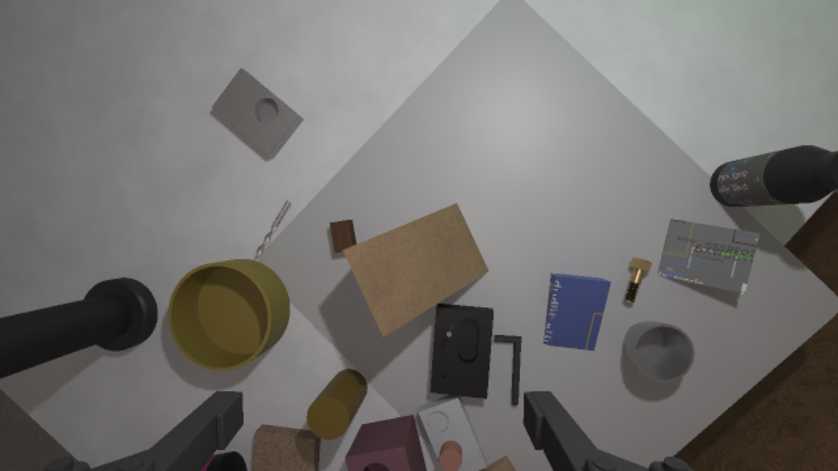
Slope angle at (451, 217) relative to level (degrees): 48
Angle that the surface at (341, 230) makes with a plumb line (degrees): 90
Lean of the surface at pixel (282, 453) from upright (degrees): 90
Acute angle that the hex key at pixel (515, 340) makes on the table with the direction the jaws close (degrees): 88
